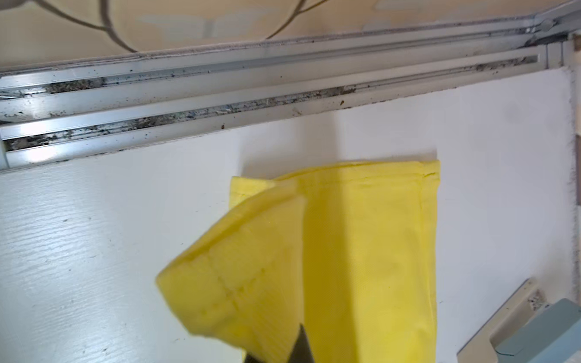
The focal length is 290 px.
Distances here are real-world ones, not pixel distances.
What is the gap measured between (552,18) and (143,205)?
539mm

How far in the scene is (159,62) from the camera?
262 millimetres

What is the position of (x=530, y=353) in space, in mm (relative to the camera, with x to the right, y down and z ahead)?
(258, 173, 326)

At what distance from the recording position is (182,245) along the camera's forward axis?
24.0 cm

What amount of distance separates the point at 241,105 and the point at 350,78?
0.373 feet

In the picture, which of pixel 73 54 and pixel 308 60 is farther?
pixel 308 60

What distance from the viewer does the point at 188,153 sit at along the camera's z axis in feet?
0.767

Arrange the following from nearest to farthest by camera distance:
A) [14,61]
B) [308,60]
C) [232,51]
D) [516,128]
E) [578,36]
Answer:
[14,61] < [232,51] < [308,60] < [516,128] < [578,36]

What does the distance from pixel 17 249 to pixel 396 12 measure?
14.48 inches

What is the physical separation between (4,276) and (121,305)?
8.1cm

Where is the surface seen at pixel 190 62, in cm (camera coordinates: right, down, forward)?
(-9.7, -10.6, 27.1)

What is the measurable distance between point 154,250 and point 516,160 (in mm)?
415

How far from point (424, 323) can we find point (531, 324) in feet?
0.447

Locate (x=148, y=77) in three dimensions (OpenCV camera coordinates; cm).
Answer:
(-13.2, -9.0, 26.0)

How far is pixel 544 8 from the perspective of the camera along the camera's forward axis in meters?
0.371

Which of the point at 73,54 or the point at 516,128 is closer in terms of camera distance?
the point at 73,54

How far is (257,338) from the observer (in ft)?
0.253

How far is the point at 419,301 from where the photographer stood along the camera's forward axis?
31.7cm

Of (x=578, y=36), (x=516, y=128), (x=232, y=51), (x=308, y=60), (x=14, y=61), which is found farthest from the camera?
(x=578, y=36)

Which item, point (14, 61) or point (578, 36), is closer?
point (14, 61)

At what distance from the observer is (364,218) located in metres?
0.287

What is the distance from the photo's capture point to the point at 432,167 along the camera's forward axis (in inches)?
12.37

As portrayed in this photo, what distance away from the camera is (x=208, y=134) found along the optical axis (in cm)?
23.8
